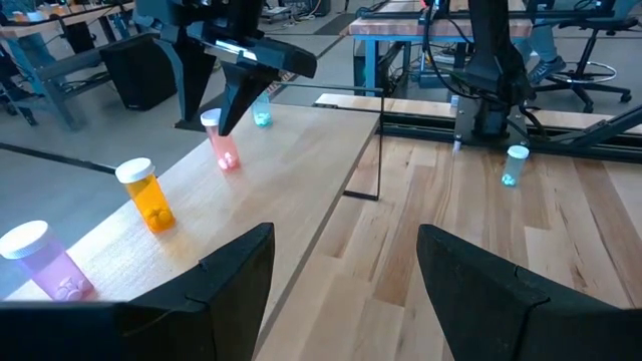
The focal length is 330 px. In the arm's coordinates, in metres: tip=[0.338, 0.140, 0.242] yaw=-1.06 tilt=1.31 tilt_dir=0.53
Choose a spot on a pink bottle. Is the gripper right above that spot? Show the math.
Pink bottle: pixel (224, 145)
Going straight down, the gripper lands: below the image
Gap right in the image ≈ -0.119 m
Gap up in the image ≈ 0.219 m
Image right, in the arm's axes = (cos(yaw), sin(yaw)) = (cos(-1.06), sin(-1.06)) = (0.489, -0.872)
Image up, in the arm's axes = (-sin(yaw), cos(yaw)) = (0.872, 0.489)
Move = gap right × image right + gap up × image up = -0.119 × (0.489, -0.872) + 0.219 × (0.872, 0.489) = (0.133, 0.211) m
Target = tip + move = (0.338, 0.140) + (0.133, 0.211) = (0.471, 0.351) m
Length of the move = √(0.133² + 0.211²) = 0.249 m
Lined up (within 0.02 m)? 0.249 ≥ 0.02, so no
